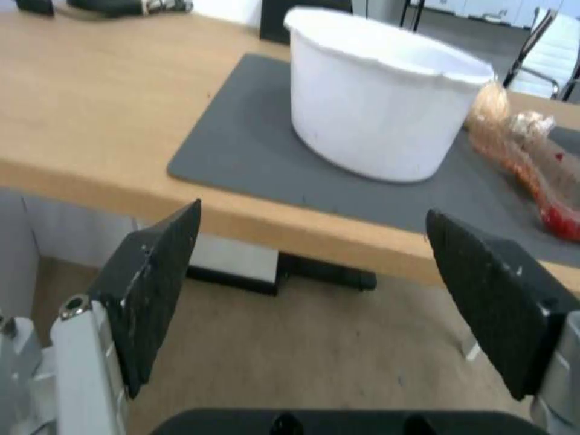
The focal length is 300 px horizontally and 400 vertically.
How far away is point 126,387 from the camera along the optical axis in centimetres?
7.9

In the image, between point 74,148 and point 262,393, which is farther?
point 262,393

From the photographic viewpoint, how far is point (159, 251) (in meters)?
0.093

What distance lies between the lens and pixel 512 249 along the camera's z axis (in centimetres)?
9.0

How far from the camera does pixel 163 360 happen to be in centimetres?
97.0

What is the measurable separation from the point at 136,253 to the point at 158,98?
310 mm

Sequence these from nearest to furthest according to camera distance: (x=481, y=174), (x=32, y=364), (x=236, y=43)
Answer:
(x=32, y=364) < (x=481, y=174) < (x=236, y=43)

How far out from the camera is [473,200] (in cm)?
31.4

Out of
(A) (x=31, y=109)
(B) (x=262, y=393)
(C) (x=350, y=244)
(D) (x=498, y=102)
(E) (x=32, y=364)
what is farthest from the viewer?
(B) (x=262, y=393)

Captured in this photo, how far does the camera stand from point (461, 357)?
1151mm

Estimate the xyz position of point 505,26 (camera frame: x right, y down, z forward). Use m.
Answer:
(1.959, -1.323, 2.654)

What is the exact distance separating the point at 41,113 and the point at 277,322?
94.1cm

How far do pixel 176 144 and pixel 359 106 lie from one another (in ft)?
0.579

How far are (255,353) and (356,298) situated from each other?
1.578 ft

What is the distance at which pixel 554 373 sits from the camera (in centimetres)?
7.2

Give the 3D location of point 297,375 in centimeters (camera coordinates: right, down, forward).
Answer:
(2.5, 39.7, 99.7)

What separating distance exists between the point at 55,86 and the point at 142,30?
27.0 centimetres

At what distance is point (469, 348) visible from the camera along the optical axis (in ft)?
3.893

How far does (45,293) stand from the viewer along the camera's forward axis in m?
1.023

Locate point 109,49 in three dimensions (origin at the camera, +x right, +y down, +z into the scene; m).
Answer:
(-0.277, -0.196, 0.446)

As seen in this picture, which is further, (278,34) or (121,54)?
(278,34)

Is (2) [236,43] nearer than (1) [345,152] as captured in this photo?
No

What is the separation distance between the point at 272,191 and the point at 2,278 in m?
0.985
